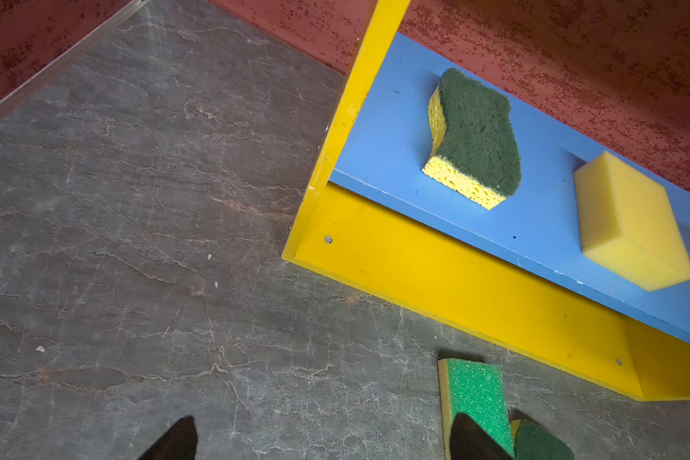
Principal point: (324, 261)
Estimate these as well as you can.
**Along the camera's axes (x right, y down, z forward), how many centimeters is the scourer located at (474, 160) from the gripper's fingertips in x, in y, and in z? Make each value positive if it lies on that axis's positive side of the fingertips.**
(11.2, -12.1, 12.5)

